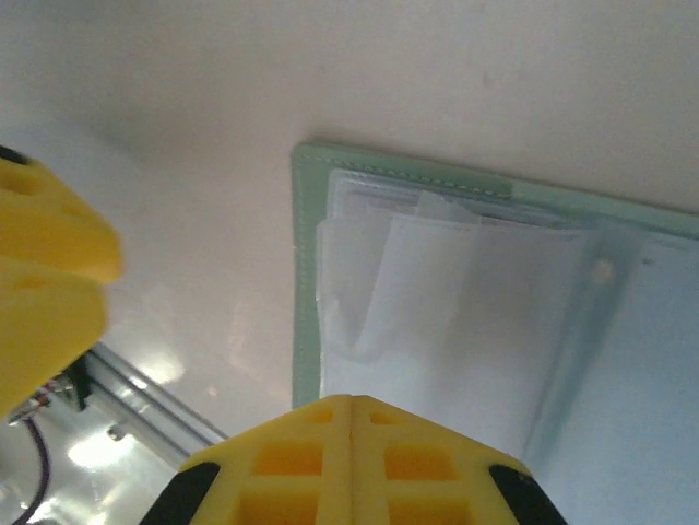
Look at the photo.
Comparing the spot at (671,462) and the spot at (315,248), the smaller distance from the camera belongs to the spot at (671,462).
Looking at the spot at (403,47) and the spot at (387,261), the camera sits closer to the spot at (403,47).
From the viewpoint of this photo, the spot at (595,466) is 0.108 m away.
As the crow flies, the spot at (315,248) to the spot at (611,82) is 0.087 m.
